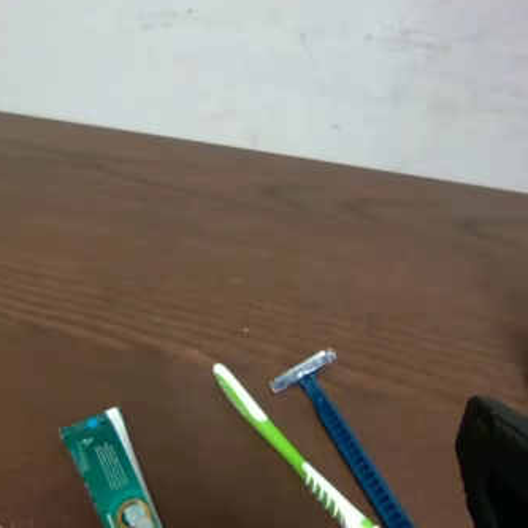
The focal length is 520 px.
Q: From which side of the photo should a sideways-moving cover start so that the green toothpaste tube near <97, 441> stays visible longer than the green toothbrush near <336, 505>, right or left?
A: Right
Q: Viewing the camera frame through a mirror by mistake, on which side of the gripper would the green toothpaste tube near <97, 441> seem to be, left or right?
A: Right
